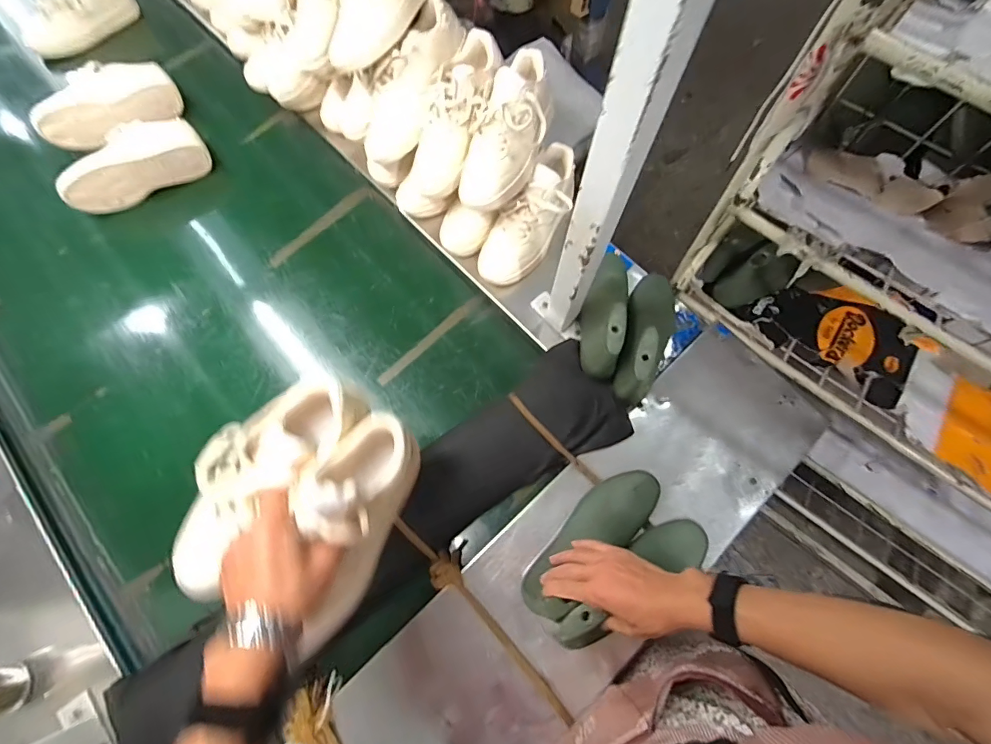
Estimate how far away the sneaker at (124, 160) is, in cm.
90.6
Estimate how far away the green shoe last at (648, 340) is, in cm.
72.4
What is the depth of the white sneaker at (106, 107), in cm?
95.0
